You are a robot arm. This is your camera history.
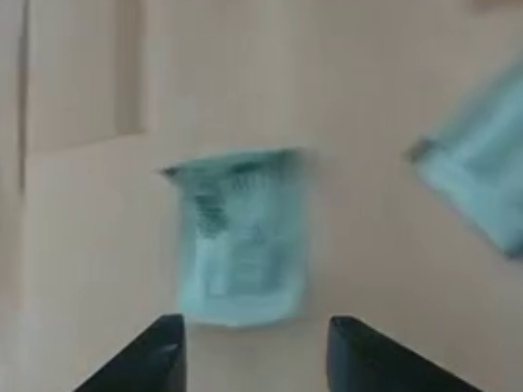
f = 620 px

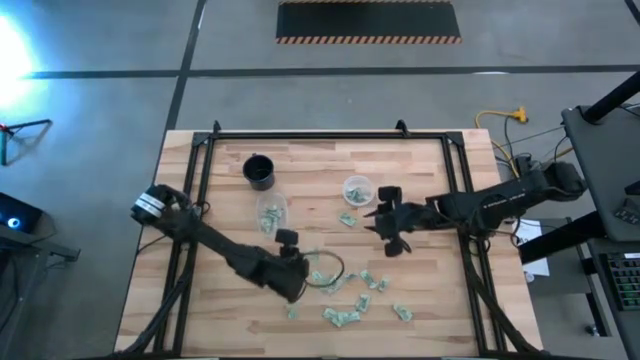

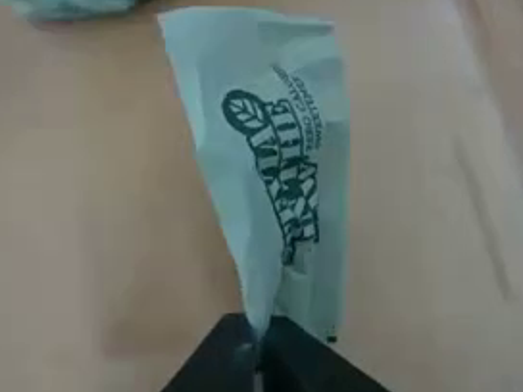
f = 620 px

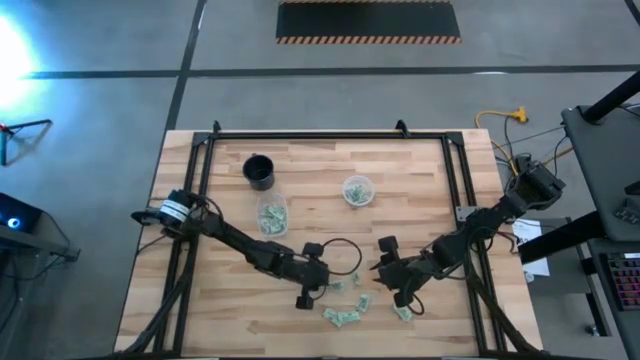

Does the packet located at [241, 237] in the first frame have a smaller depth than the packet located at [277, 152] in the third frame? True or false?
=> false
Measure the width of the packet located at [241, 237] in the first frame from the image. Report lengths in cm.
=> 3.3
